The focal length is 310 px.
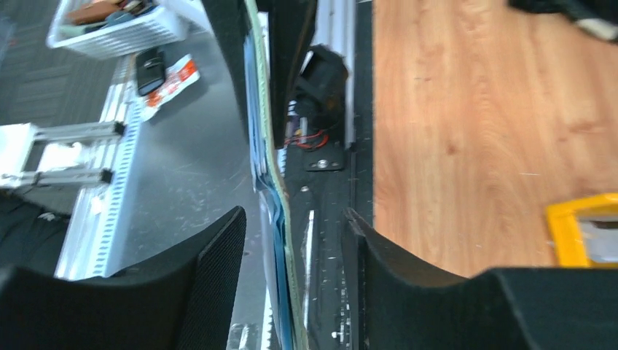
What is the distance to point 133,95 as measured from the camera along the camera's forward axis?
71.1 centimetres

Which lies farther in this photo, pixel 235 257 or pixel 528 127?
pixel 528 127

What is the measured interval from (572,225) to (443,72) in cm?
28.7

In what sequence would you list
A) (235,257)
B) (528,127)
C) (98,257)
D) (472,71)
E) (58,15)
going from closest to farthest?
(235,257) < (528,127) < (472,71) < (98,257) < (58,15)

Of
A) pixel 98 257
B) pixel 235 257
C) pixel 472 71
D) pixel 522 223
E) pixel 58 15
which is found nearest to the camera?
pixel 235 257

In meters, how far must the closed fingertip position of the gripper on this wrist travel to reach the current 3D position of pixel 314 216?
0.354

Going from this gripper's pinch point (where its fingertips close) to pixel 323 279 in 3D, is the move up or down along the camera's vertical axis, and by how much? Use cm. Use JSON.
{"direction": "down", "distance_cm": 13.8}

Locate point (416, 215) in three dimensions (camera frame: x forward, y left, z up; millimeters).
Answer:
(455, -160, -61)

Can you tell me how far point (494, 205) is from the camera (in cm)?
42.8

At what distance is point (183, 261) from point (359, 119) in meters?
0.490

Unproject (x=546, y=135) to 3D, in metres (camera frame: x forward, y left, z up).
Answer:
(0.437, -0.339, 0.053)

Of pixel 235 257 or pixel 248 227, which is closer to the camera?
pixel 235 257

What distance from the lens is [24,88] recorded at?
2.310 meters

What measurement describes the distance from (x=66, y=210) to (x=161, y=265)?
876 mm

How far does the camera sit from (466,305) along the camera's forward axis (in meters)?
0.039

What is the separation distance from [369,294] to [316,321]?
41.0 cm

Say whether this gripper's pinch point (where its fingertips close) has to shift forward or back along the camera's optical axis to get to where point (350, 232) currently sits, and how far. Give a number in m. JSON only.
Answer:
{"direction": "back", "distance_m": 0.037}

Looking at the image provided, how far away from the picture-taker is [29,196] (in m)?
0.776

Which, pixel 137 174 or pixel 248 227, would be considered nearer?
pixel 248 227

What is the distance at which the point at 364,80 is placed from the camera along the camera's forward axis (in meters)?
0.562

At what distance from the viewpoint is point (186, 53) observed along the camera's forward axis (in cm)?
71.1

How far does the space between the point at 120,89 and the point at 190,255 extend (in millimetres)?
798

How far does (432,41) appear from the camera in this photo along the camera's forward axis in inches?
21.18

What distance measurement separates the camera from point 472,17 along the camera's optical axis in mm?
529

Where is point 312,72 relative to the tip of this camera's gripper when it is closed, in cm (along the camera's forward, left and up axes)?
(26.5, -1.4, 15.2)

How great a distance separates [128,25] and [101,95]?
166.2 centimetres

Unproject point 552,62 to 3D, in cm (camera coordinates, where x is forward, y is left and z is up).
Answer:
(46.6, -36.9, 16.6)
